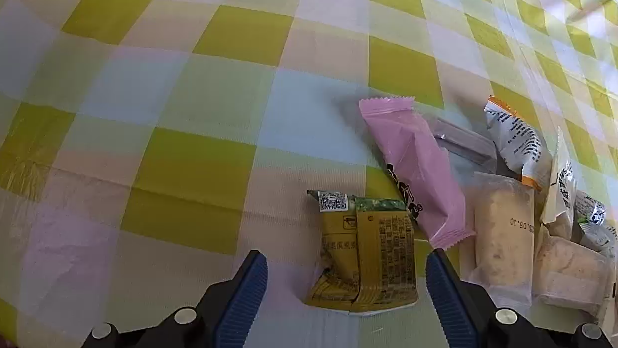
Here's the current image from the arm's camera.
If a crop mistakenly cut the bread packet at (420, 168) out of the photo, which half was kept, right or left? left
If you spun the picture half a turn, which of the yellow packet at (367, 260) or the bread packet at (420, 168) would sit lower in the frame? the bread packet
